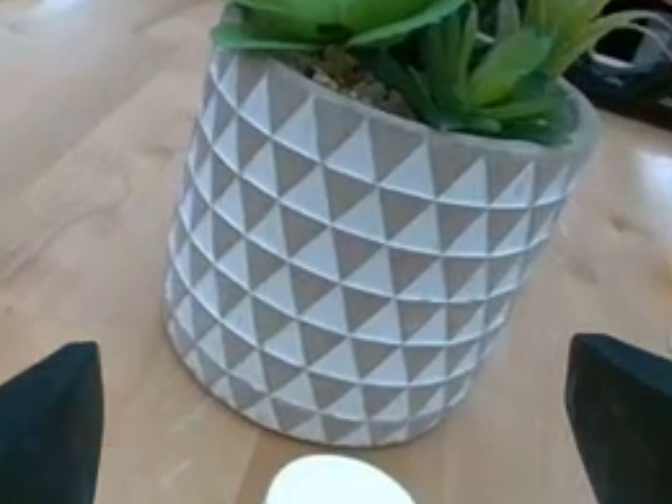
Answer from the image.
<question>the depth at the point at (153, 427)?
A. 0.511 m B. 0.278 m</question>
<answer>B</answer>
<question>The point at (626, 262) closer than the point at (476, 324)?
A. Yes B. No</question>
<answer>B</answer>
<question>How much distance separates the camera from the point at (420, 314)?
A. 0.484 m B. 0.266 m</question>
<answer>B</answer>
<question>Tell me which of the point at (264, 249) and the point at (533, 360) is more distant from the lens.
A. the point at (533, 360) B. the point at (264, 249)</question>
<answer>A</answer>
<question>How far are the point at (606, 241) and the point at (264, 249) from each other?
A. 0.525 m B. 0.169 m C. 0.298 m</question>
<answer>C</answer>
